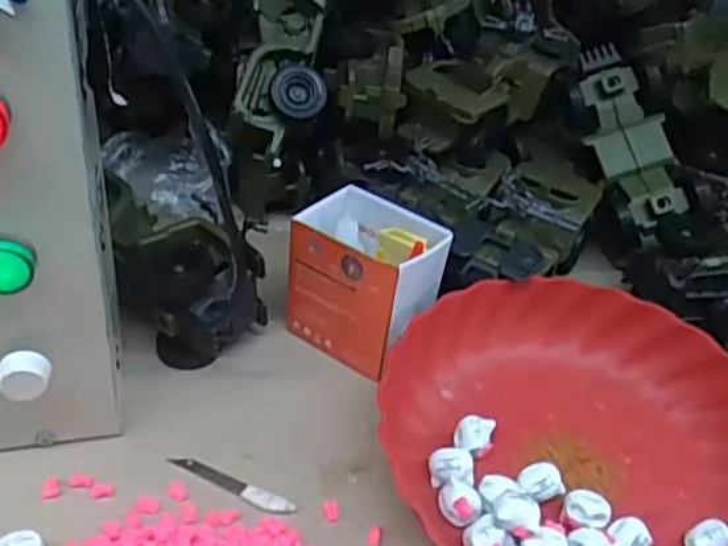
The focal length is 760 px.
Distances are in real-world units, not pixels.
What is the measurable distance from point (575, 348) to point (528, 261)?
0.071 m

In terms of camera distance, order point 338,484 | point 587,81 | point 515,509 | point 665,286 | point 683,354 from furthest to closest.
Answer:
point 587,81, point 665,286, point 683,354, point 338,484, point 515,509

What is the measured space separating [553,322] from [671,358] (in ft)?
0.269

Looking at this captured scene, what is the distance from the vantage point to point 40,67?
12.74 inches

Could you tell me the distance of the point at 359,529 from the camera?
0.433m

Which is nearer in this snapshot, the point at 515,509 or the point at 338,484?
the point at 515,509

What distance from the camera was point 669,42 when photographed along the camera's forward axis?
751 millimetres

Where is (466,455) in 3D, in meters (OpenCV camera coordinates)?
(0.061, 0.109, 0.451)

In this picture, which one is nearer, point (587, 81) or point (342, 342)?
point (342, 342)

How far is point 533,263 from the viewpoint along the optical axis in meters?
0.541

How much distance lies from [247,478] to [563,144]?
430 millimetres

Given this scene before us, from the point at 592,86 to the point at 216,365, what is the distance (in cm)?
40.2

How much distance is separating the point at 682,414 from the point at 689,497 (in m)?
0.058

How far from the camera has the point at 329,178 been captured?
0.646 m

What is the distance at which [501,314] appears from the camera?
0.535m

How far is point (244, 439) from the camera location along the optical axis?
0.477m

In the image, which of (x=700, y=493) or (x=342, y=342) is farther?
(x=342, y=342)

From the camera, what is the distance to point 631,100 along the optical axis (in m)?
0.657

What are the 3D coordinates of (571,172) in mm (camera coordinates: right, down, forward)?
(183, -89, 669)

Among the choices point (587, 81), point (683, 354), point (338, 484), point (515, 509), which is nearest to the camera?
point (515, 509)

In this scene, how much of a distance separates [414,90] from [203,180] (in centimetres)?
19.0

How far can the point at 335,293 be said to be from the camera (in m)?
0.511

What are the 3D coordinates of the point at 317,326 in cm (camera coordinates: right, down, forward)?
(-3.3, 3.8, 53.7)
